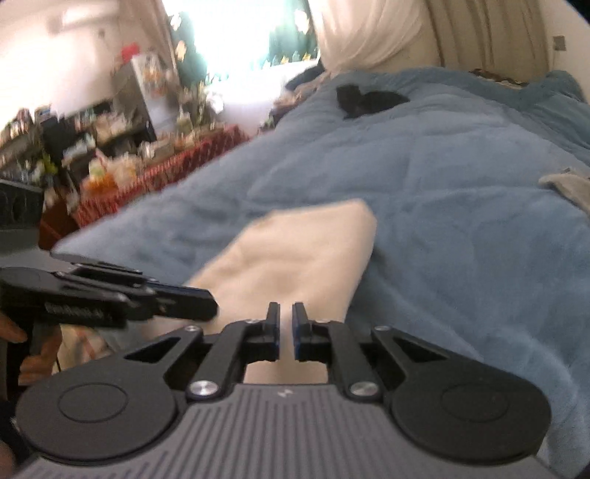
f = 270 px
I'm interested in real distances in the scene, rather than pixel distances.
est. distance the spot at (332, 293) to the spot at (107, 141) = 9.5 feet
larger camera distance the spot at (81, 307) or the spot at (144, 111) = The spot at (144, 111)
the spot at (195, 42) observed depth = 6.7 feet
